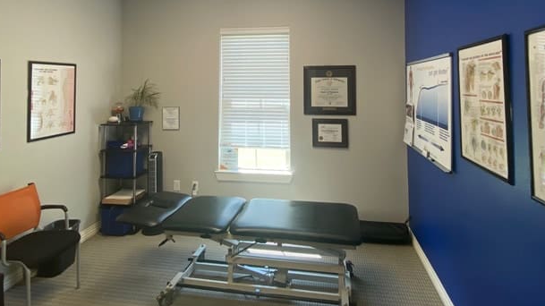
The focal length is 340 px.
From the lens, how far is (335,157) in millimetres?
3807

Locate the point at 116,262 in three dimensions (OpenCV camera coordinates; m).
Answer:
(-1.42, 1.01, 3.22)

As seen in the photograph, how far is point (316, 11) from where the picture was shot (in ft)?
12.2

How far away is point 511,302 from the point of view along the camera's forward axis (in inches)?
60.1

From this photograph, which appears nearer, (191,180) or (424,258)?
(424,258)

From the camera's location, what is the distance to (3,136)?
8.97 ft

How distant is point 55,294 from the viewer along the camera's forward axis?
269 centimetres

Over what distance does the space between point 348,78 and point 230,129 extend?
1.46 metres

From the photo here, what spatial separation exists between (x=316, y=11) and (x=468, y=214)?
263 centimetres

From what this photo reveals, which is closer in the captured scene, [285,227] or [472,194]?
[472,194]

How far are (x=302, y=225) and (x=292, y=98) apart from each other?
184cm

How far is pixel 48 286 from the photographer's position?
2.80 m

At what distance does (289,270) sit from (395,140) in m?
1.82

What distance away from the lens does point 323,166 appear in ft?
12.6

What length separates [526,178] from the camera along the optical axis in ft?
4.50

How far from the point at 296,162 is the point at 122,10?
2.74m

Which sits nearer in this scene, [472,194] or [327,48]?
[472,194]

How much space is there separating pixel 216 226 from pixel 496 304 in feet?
5.51

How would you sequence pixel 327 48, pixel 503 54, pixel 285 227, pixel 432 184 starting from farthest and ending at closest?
1. pixel 327 48
2. pixel 432 184
3. pixel 285 227
4. pixel 503 54

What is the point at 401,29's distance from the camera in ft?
11.6

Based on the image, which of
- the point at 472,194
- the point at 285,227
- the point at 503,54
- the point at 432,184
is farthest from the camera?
the point at 432,184

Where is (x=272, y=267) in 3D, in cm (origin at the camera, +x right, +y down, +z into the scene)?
(0, 90, 270)

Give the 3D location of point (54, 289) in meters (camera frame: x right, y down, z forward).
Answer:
(-1.70, 1.07, 2.77)
